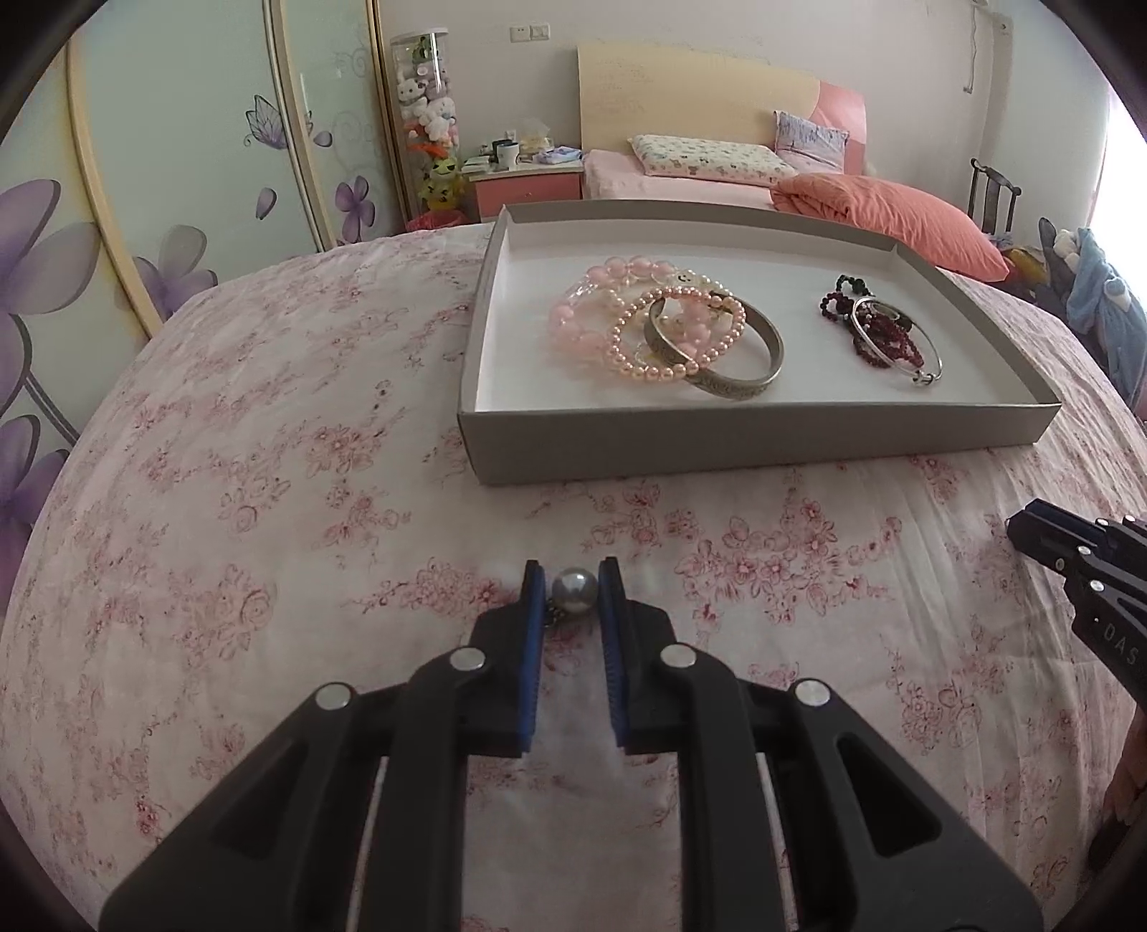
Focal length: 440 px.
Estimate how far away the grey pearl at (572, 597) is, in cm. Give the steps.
Real size ~ 1.4 cm
Opposite edges: (570, 614), (577, 567)
Apparent size = sqrt((577 - 570)**2 + (614 - 567)**2) = 48 px
Depth = focal length * real size / apparent size = 440 * 1.4 / 48 = 12.8 cm
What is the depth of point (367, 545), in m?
0.138
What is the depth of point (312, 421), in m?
0.179
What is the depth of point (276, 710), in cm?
9.9
